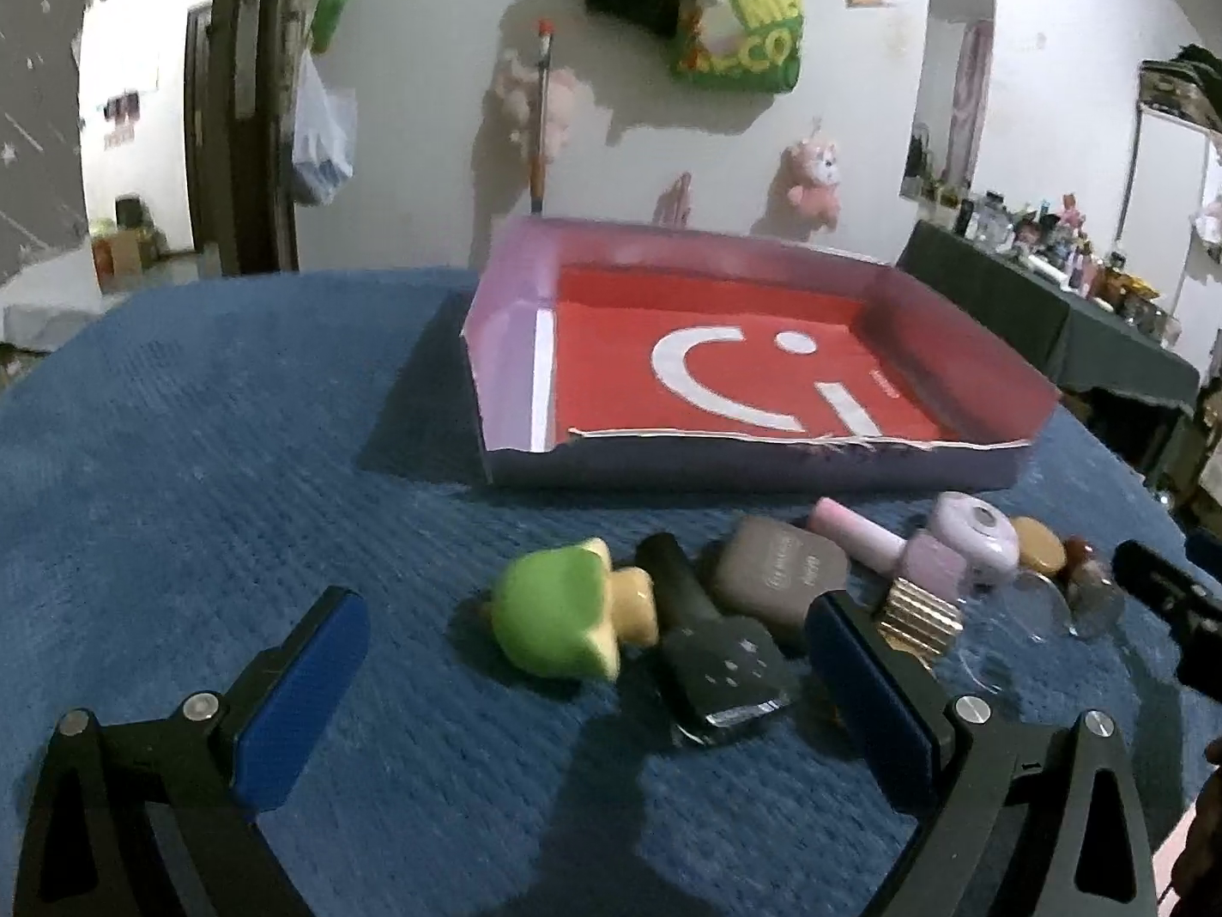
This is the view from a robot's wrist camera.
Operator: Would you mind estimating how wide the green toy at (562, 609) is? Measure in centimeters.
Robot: 4.6 cm
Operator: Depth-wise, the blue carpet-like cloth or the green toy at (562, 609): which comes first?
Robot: The green toy
